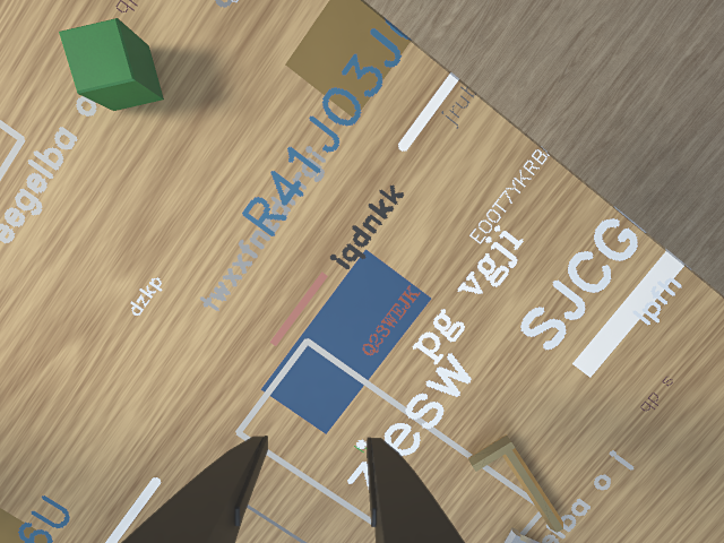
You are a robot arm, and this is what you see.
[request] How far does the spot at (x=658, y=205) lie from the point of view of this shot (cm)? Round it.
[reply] 103 cm.
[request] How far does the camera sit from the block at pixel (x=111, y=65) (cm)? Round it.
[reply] 16 cm.
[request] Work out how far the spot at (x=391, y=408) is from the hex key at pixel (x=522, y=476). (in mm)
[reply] 81 mm.
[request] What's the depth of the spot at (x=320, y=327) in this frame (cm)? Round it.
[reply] 20 cm.
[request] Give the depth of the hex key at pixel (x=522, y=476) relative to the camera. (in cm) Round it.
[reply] 21 cm.
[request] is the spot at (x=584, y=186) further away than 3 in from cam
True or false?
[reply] True.
